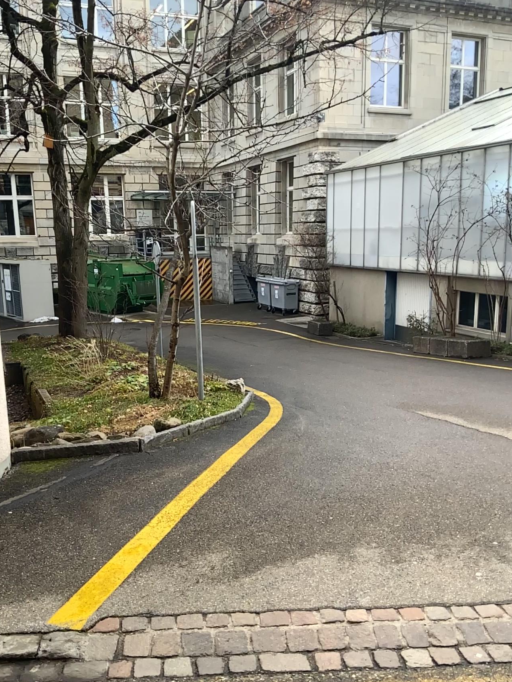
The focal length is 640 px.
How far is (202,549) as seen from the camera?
3.25 meters

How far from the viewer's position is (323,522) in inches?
143

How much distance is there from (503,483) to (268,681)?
2.61 m

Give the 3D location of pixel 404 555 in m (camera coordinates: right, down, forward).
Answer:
(0.74, 1.08, 3.21)

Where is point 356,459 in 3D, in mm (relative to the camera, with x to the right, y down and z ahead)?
(766, 908, 4899)

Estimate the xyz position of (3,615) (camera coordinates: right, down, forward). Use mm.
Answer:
(-1047, 1143, 2631)

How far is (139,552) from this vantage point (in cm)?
319

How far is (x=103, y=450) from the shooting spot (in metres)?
4.97

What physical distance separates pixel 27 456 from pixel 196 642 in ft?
8.97

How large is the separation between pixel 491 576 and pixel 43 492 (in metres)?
2.66

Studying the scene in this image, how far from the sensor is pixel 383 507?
12.7ft

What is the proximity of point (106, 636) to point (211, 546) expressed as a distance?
862mm

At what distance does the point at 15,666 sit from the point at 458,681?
1.64m

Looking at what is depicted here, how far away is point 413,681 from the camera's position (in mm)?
2328

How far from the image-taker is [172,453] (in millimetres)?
4934

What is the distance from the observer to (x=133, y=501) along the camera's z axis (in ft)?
12.8

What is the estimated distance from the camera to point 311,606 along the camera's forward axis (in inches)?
108
